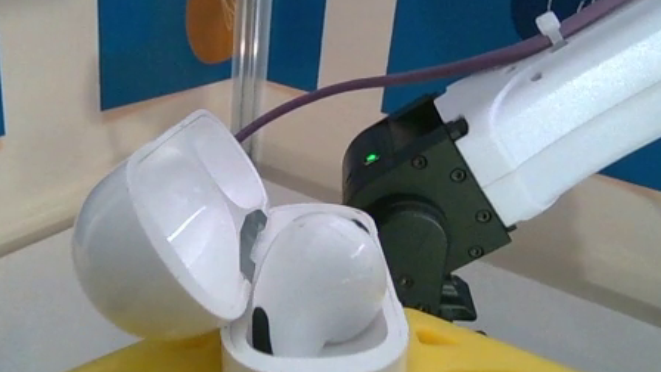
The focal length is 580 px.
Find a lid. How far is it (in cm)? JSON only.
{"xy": [158, 229], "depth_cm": 6.4}
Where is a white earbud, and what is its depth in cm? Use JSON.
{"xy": [322, 276], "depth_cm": 7.0}
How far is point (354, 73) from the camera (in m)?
0.850
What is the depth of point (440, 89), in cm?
76.9
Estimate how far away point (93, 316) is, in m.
0.559
